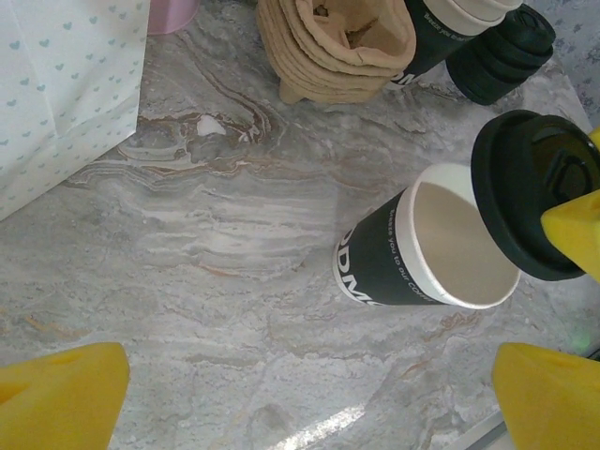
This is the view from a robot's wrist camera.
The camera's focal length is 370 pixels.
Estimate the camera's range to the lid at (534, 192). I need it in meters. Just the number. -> 0.157
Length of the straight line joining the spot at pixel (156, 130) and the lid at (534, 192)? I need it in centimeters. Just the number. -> 23.7
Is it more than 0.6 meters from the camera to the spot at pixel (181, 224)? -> no
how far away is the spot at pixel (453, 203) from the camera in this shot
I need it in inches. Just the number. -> 8.7
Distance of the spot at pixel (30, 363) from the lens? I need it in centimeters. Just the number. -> 7.8
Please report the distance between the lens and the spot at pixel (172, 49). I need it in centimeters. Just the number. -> 28.7
